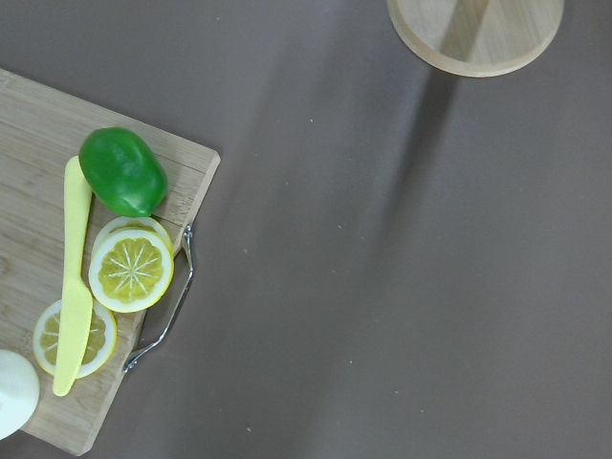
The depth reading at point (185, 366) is 13.0 inches.
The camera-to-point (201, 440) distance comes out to 12.6 inches.
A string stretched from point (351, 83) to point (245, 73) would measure 3.5 inches.
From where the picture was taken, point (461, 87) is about 14.6 inches away.
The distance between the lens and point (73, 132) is 13.8 inches.
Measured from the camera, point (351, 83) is 14.6 inches away.
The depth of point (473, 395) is 12.8 inches.
